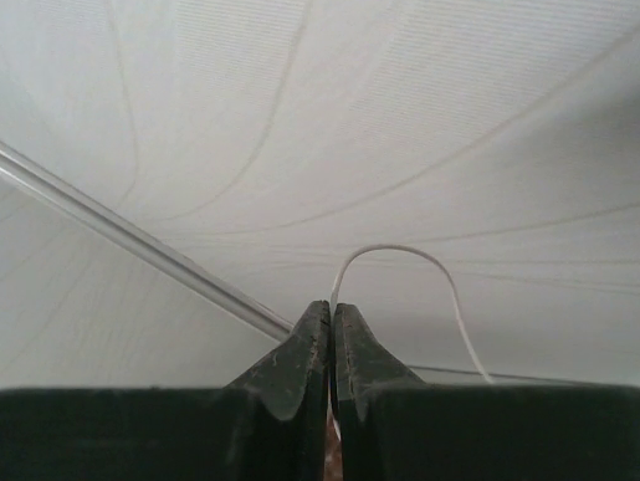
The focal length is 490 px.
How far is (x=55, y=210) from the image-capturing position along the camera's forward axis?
714mm

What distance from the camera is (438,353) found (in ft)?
1.927

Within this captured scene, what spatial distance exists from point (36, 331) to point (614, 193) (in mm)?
686

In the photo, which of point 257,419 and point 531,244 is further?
point 531,244

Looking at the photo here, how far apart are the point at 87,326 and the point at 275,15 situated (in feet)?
1.918

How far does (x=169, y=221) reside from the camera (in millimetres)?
626

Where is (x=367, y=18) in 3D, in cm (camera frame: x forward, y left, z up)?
(21.7, -2.1, 9.8)

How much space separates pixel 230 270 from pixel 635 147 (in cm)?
55.9

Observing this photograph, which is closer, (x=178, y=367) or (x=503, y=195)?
(x=503, y=195)

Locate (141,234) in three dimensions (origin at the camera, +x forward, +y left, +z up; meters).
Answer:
(0.732, 0.265, 0.009)

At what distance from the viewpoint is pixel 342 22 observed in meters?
0.225

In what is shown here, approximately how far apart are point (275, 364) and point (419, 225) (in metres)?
0.274

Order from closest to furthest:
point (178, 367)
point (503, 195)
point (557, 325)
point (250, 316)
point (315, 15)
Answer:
point (315, 15), point (503, 195), point (557, 325), point (178, 367), point (250, 316)

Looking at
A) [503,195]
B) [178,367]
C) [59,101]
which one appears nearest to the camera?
[503,195]

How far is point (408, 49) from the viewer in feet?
0.722

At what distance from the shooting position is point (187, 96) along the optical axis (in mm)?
344

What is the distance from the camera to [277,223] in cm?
46.6

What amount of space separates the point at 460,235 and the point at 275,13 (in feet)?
0.621

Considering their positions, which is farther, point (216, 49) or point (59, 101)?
point (59, 101)

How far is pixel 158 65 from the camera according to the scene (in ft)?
1.071

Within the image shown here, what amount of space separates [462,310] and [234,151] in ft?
0.816

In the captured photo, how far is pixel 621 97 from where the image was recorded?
0.189 meters

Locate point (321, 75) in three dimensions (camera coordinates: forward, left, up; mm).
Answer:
(263, -1, 88)
